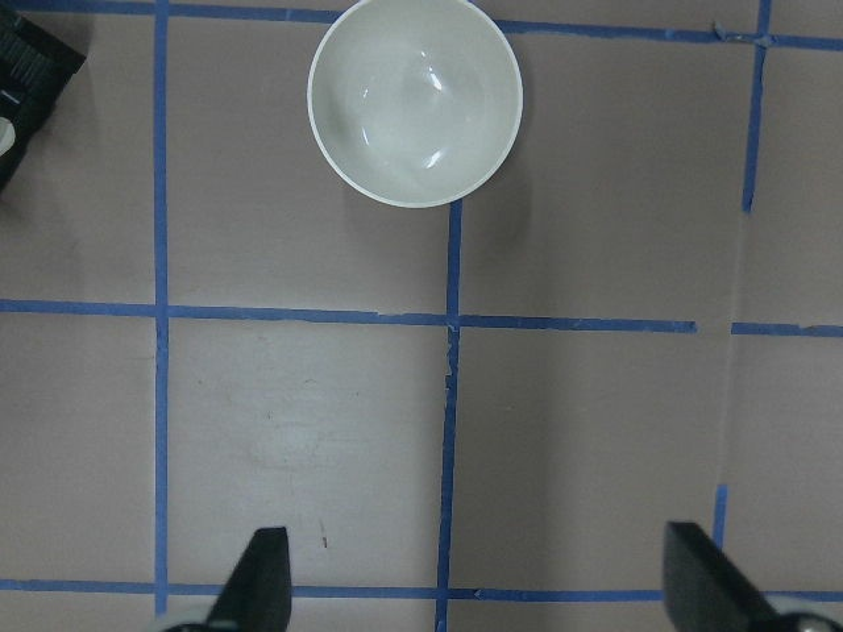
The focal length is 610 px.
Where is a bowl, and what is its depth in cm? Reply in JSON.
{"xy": [416, 95], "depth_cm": 49.1}
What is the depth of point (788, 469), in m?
0.532
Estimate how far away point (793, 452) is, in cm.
53.0
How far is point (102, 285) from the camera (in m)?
0.496
